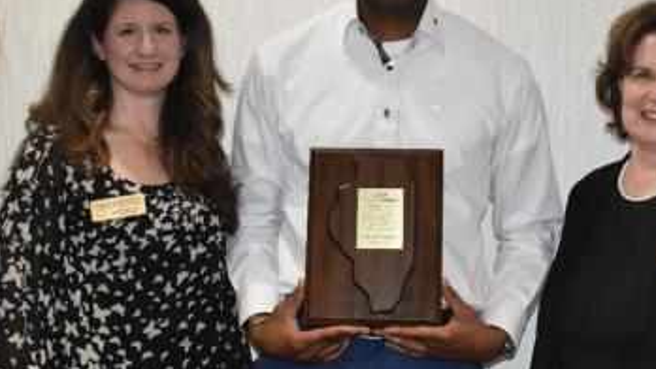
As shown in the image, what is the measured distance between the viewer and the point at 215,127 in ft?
8.07

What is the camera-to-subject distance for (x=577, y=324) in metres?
2.21

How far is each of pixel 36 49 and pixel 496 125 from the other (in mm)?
1410

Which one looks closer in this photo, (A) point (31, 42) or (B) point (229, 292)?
(B) point (229, 292)

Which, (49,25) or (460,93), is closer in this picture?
(460,93)

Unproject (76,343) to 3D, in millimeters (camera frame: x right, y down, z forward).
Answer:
(-511, 322, 2224)

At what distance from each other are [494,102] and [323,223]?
58 centimetres

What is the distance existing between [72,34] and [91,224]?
451 millimetres

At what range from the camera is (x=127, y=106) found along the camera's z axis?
7.92 ft

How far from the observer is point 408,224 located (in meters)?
2.22

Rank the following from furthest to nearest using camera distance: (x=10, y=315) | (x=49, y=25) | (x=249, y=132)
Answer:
(x=49, y=25) → (x=249, y=132) → (x=10, y=315)

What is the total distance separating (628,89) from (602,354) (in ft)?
1.84

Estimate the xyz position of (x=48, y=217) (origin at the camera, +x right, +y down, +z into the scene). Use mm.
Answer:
(-567, 65, 2202)

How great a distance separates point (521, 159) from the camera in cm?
255

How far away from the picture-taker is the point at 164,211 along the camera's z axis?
2259 mm

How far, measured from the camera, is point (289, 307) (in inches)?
90.5

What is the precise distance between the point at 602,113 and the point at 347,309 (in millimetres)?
1193

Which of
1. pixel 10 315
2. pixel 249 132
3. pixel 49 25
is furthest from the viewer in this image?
pixel 49 25

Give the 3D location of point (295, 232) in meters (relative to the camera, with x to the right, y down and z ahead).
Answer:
(-0.08, 0.11, 2.49)

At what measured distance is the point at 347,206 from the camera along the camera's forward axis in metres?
2.24

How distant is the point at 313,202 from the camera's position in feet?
7.36

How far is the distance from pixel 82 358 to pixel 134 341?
0.11 meters

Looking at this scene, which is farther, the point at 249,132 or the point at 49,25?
the point at 49,25
